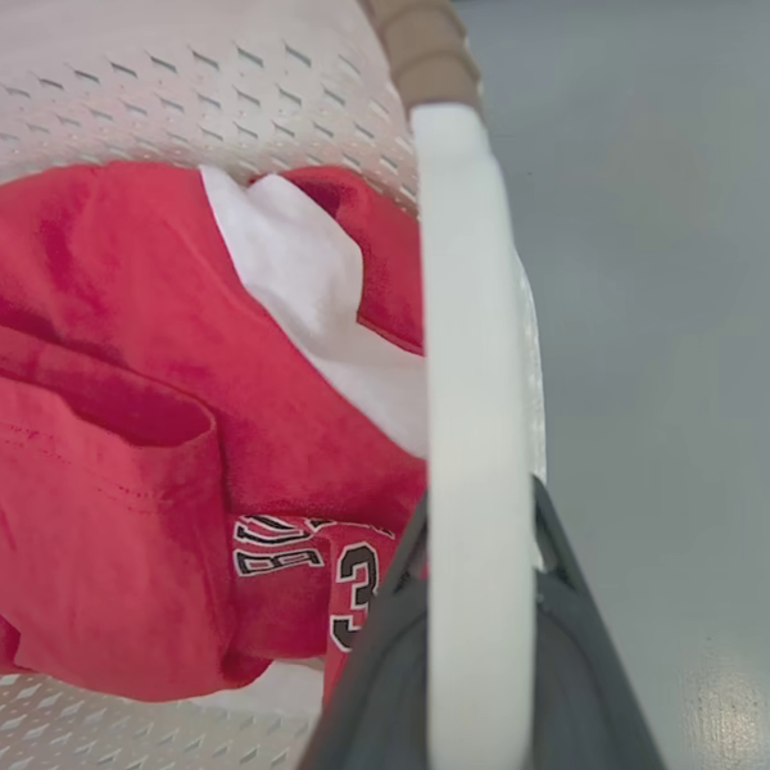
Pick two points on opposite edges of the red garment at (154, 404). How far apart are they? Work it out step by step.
True size ≈ 14.5 cm
Endpoints: (141, 165), (172, 698)
Apparent size = √((172 − 141)² + (698 − 165)²) = 534 px
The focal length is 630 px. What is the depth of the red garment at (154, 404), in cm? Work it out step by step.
Distance from the camera = focal length × true size / apparent size = 630 × 14.5 / 534 = 17.1 cm
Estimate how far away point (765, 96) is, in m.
0.219
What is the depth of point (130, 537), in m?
0.159
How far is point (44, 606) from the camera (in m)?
0.171
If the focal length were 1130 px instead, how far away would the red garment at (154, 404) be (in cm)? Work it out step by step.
Distance from the camera = focal length × true size / apparent size = 1130 × 14.5 / 534 = 30.7 cm
